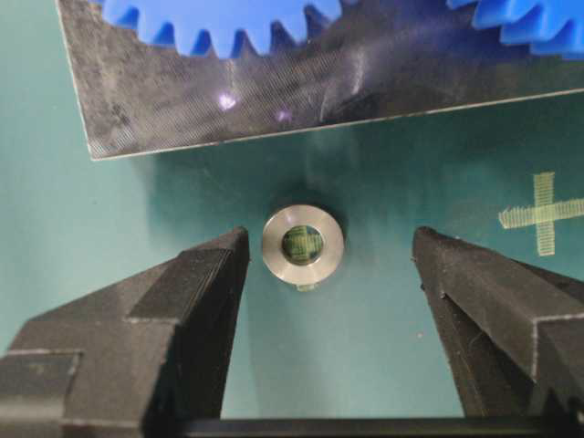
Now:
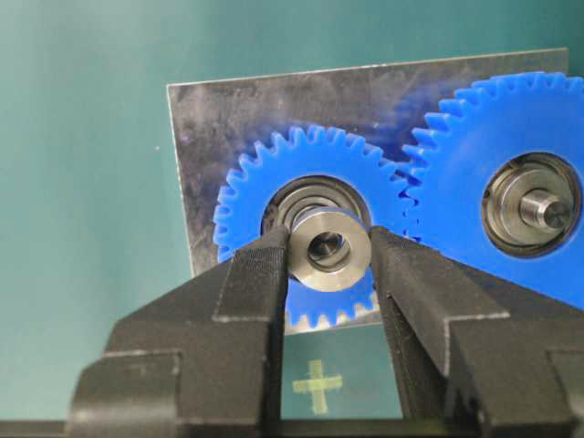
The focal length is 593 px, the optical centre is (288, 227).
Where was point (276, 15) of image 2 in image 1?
out of view
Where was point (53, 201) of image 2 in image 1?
out of view
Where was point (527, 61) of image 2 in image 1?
out of view
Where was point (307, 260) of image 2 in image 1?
moved
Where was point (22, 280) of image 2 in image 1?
out of view
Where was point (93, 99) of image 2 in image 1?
out of view
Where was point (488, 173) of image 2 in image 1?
out of view
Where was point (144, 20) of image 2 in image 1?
out of view
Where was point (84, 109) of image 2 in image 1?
out of view
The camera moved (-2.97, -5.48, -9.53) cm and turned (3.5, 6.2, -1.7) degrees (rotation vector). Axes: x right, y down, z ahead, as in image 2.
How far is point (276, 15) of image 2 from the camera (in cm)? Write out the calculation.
Match in image 1: out of view, so can't triangulate
Depth ~ 23.2 cm
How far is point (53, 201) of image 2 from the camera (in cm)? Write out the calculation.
Match in image 1: out of view, so can't triangulate
Depth ~ 24.0 cm
